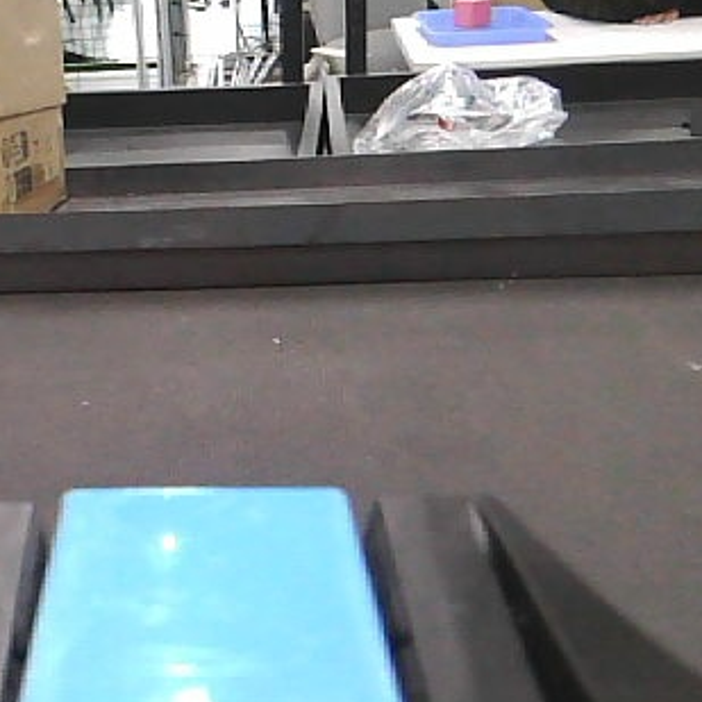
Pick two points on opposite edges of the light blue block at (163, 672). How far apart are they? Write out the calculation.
Physical size ≈ 2.8 cm
Edges: (23, 672), (396, 672)
Size in the image = 396 - 23 = 373 px
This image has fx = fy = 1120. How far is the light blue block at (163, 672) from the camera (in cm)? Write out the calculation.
Depth = focal length × physical size / size in the image = 1120 × 2.8 / 373 = 8.4 cm
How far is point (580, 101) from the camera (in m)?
1.877
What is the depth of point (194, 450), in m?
0.726
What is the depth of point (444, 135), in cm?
160.3
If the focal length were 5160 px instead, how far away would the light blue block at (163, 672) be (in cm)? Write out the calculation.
Depth = focal length × physical size / size in the image = 5160 × 2.8 / 373 = 38.7 cm
